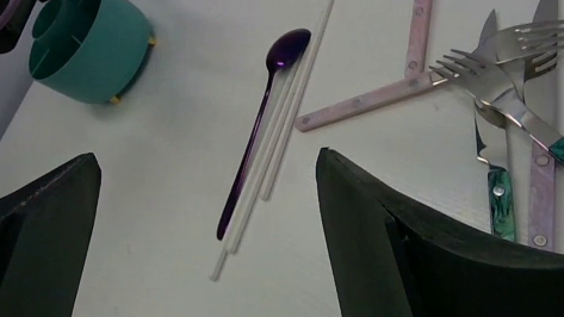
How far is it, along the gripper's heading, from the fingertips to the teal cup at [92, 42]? Around 30.6 centimeters
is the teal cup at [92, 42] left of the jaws Yes
